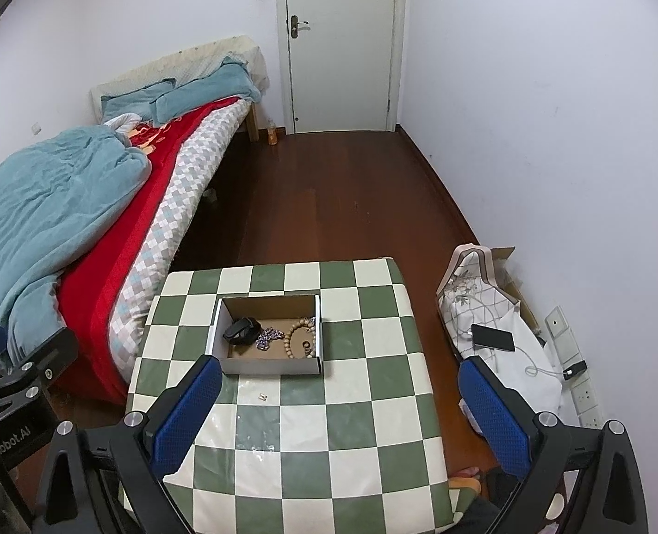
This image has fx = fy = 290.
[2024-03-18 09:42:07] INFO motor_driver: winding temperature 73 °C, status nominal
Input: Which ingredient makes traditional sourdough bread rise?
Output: A sourdough starter (wild yeast)
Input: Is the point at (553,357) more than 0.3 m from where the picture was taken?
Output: yes
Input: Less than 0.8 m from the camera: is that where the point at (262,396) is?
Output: yes
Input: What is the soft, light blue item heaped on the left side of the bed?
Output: It is a blanket or duvet.
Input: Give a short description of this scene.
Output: A narrow bedroom with white walls and a dark wooden floor has a bed on the left and a closed door at the back. In the foreground, a table holds an open box with a few small items in it. Black and blue robot grippers reach in from both sides, and a bag with cables sits by the right wall.
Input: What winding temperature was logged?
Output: 73 °C
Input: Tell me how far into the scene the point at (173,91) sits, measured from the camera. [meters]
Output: around 1.56 m
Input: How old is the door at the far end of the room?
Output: Can't tell from the photo.
